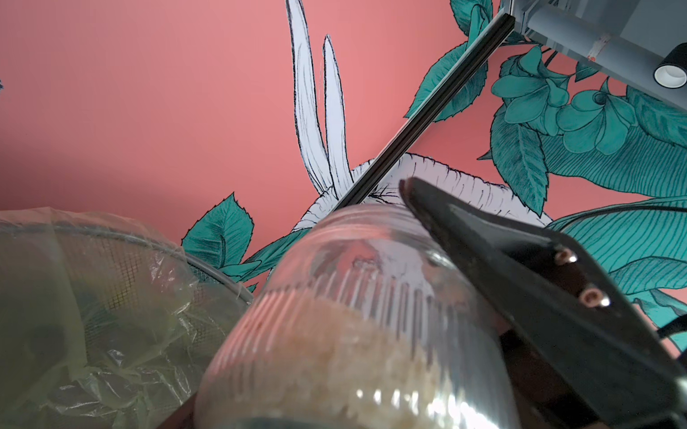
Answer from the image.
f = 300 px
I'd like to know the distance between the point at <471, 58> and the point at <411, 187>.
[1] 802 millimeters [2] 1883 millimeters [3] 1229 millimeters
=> 1
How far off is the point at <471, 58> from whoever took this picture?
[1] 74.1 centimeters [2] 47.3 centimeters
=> 1
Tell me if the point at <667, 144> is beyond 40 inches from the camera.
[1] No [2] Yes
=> 1
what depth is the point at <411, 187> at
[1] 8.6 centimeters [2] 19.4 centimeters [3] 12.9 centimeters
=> 1
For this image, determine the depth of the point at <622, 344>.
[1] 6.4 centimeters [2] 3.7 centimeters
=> 1
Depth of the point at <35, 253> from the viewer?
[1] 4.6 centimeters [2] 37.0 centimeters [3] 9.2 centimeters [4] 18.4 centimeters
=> 4
